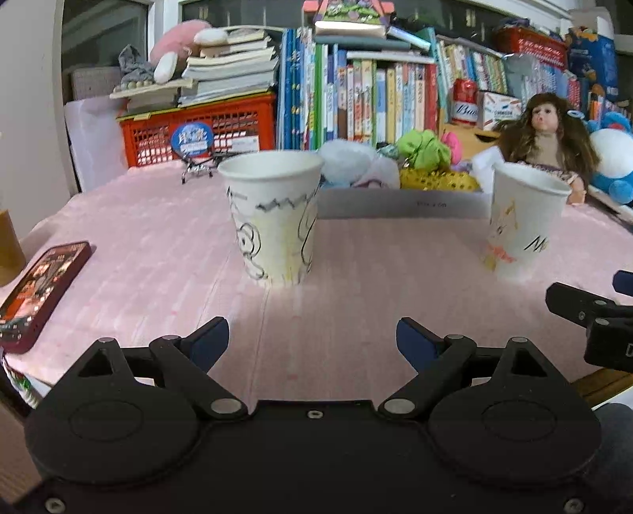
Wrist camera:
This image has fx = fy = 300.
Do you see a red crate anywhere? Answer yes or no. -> yes
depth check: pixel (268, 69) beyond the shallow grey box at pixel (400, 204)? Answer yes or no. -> yes
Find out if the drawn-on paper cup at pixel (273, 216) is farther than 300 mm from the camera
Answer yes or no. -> no
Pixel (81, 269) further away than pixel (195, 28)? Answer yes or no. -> no
